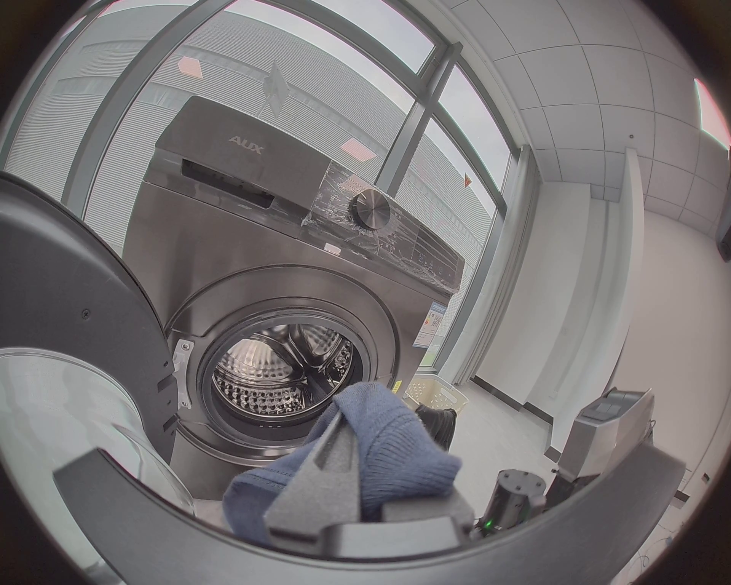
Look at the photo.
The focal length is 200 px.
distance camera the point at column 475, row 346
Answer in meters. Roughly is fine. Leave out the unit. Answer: 1.85
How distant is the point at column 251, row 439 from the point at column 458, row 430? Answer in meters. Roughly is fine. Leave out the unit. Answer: 1.34
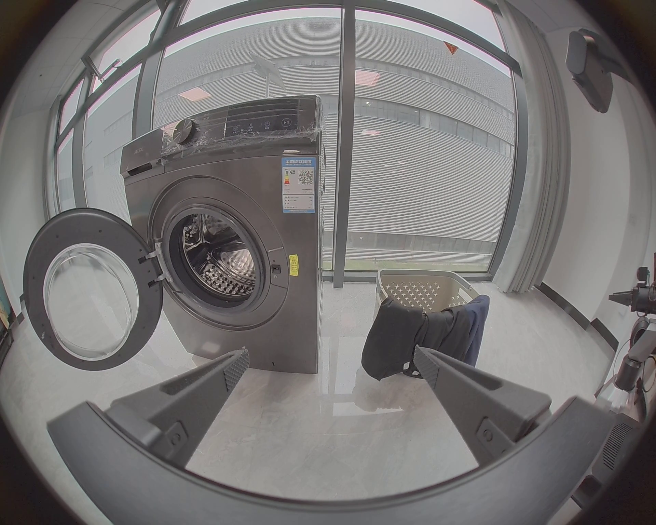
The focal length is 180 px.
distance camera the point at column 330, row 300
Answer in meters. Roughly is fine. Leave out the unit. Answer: 1.07
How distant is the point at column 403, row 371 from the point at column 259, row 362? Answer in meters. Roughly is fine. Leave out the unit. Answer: 0.51
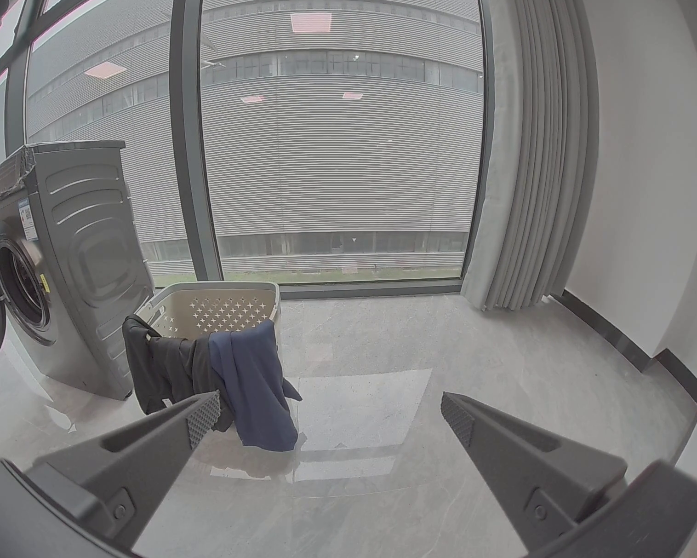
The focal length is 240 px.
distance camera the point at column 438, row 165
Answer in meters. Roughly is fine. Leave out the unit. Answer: 1.13
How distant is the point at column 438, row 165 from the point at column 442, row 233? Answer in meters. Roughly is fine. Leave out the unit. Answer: 0.37
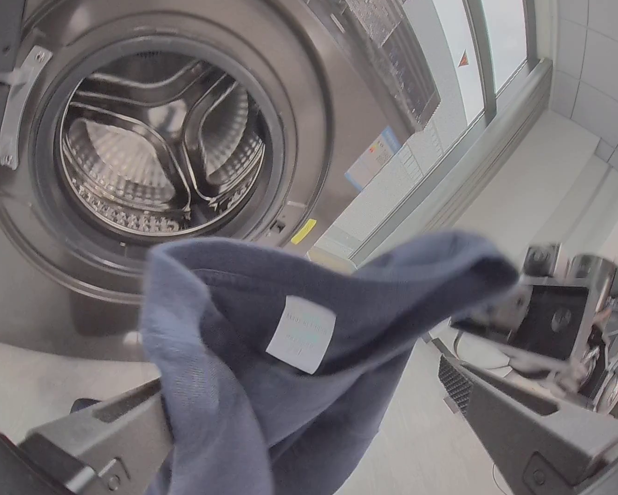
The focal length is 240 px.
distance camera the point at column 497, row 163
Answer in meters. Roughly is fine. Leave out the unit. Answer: 1.86
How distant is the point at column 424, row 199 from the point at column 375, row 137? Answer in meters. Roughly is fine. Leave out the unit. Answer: 1.71
